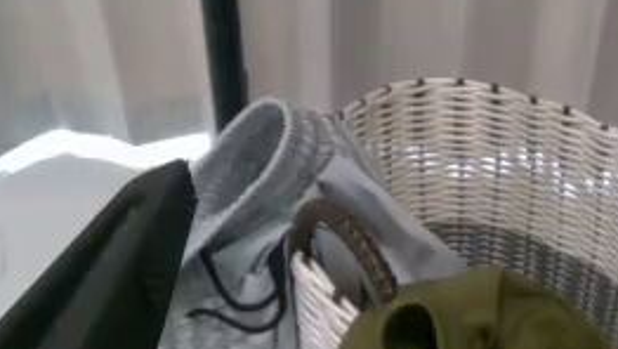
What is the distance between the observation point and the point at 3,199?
1.261 m

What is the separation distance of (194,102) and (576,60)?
645mm

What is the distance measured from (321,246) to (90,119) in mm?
1053

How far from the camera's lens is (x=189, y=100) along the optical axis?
1344mm

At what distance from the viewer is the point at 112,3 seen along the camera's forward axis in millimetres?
1252

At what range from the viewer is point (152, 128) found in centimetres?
138.1

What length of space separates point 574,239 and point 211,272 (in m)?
0.364

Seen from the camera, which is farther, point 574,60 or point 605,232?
point 574,60

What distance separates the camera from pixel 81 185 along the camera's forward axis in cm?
128.6

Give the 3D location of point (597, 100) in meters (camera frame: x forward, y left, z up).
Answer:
(1.224, -0.482, 0.125)

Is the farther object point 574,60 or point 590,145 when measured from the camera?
point 574,60

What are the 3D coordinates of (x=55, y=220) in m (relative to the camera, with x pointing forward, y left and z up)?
(1.214, 0.376, -0.071)

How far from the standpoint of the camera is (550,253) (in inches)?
26.86

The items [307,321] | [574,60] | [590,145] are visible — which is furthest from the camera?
[574,60]

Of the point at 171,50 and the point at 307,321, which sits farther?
the point at 171,50

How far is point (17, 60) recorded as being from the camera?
4.398ft

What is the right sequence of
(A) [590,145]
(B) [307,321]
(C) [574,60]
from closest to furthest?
(B) [307,321] → (A) [590,145] → (C) [574,60]

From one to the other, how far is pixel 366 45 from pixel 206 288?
0.849m

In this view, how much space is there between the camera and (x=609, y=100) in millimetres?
1225

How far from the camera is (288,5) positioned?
3.946 feet

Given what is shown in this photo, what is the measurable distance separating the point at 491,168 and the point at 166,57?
2.474ft

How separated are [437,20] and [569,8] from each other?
8.14 inches

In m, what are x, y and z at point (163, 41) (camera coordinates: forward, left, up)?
(1.286, 0.227, 0.214)
